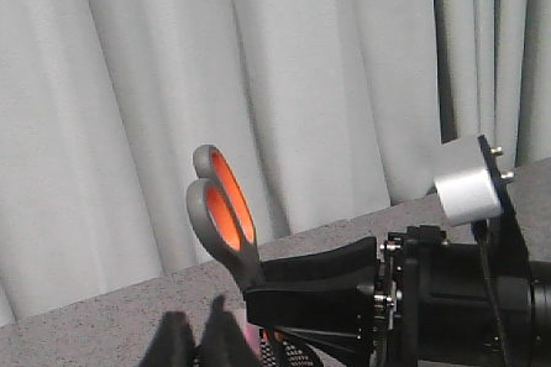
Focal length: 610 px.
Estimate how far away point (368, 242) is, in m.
0.35
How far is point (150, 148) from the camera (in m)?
0.63
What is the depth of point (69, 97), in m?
0.54
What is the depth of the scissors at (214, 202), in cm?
33.0
